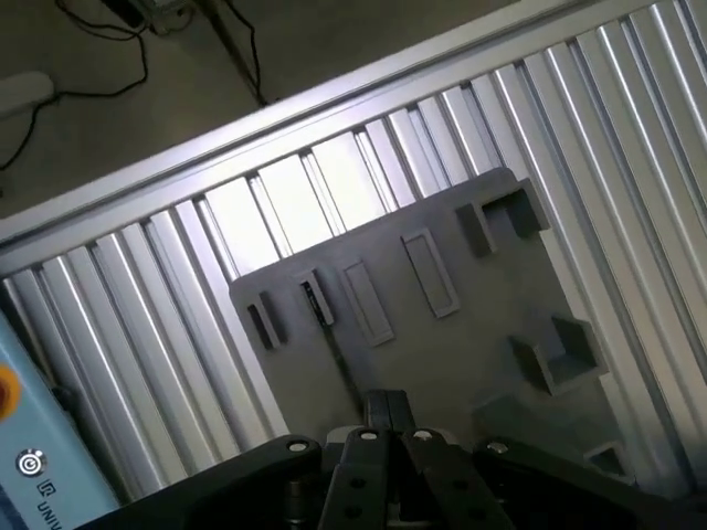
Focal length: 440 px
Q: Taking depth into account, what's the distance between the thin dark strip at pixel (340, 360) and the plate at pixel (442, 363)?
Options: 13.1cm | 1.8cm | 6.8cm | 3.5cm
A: 6.8cm
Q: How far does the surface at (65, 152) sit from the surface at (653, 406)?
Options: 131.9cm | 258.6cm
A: 131.9cm
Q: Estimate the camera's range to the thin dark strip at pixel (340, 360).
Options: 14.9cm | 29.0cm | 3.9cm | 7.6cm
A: 29.0cm
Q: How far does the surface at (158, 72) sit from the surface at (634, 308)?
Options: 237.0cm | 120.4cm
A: 120.4cm
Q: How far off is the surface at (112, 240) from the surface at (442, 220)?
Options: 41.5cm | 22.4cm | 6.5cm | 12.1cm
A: 22.4cm
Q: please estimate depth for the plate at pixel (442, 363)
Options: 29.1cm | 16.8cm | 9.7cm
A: 29.1cm
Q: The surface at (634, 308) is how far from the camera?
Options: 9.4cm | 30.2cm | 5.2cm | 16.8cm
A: 30.2cm
